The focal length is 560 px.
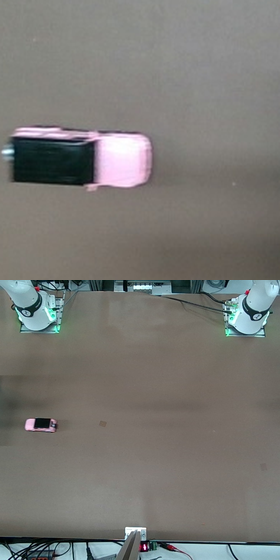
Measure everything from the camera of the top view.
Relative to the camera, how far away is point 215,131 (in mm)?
541

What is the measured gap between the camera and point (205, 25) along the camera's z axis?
53.1cm

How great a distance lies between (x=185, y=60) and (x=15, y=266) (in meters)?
0.274

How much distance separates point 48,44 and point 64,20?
2.7cm

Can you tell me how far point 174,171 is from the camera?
55.2cm

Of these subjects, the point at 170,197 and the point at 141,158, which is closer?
the point at 141,158

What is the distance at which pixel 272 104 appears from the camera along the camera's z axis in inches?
20.86

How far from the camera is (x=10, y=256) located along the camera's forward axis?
1.930 ft

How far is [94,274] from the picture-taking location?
1.894ft

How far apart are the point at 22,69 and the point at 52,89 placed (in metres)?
0.035

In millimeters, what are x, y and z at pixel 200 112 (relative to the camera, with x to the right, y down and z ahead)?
(60, -26, 541)

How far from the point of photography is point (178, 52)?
538 millimetres

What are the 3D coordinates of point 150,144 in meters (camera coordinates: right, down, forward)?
(0.011, 0.005, 0.553)

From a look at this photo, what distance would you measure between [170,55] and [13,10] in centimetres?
15.6

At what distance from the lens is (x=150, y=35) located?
54.0 cm

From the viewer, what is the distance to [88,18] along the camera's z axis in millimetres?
548

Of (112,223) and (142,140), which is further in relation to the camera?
(112,223)

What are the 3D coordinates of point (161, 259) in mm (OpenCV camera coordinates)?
(23, 122, 564)

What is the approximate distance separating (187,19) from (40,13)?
14.0 cm

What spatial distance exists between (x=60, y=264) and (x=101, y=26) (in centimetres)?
24.4
